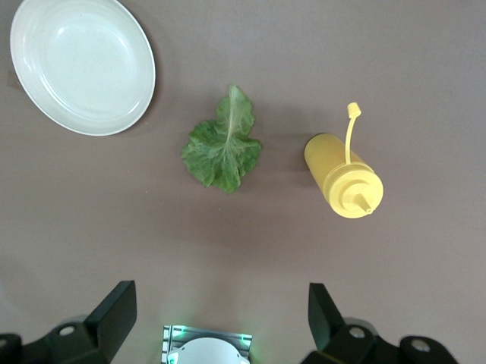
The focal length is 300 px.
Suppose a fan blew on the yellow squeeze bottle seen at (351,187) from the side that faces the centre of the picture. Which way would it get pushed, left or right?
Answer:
Right
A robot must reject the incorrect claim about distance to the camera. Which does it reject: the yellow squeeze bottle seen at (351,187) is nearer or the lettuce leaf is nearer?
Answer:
The lettuce leaf is nearer
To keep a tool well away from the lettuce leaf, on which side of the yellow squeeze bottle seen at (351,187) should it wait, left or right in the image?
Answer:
Right
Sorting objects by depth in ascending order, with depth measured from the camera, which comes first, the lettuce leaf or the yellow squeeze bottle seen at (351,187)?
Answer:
The yellow squeeze bottle
